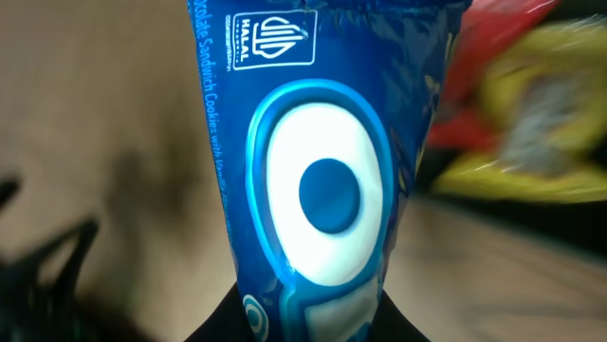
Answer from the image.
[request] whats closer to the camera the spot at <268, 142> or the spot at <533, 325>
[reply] spot at <268, 142>
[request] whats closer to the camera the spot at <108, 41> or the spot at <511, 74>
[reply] spot at <511, 74>
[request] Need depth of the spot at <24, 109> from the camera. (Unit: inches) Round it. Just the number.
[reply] 17
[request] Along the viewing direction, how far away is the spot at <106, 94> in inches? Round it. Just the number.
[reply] 15
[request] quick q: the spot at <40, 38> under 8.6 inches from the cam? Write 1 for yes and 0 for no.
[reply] 0
